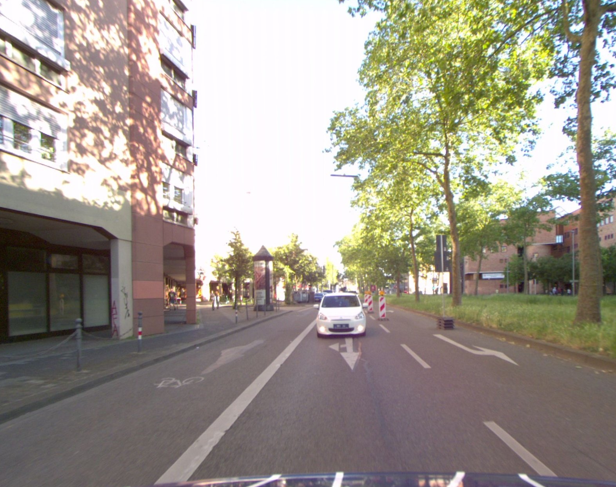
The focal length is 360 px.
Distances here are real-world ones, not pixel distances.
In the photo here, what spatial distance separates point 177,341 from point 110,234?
383 centimetres

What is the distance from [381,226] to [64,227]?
2914cm

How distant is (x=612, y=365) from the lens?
6.05m

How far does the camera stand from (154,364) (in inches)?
331

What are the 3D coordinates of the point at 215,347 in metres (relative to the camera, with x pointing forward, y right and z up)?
(11.50, -2.92, -3.38)

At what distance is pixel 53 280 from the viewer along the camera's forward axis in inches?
494

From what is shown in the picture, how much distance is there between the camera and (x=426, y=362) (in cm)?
797

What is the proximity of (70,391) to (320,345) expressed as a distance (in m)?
6.35

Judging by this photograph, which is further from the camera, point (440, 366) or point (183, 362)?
point (183, 362)

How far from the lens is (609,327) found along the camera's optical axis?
9436 mm

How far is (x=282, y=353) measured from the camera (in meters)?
9.57

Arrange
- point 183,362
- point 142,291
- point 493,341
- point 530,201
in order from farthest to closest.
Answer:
1. point 530,201
2. point 142,291
3. point 493,341
4. point 183,362

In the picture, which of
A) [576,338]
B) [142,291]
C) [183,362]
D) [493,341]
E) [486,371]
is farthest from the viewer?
[142,291]

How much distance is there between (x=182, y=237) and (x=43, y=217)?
5.25 metres

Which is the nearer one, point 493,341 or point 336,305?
point 493,341

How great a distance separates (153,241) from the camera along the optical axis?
12.9 m

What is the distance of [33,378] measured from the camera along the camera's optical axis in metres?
7.13

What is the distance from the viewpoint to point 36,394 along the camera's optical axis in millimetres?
6093

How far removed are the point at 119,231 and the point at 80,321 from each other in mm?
4114

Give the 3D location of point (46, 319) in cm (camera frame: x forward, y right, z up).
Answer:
(1212, -835, -252)

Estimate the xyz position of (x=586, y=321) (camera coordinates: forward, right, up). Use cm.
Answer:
(820, 705, -194)

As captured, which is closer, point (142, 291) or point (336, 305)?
point (142, 291)

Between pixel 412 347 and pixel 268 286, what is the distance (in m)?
19.2
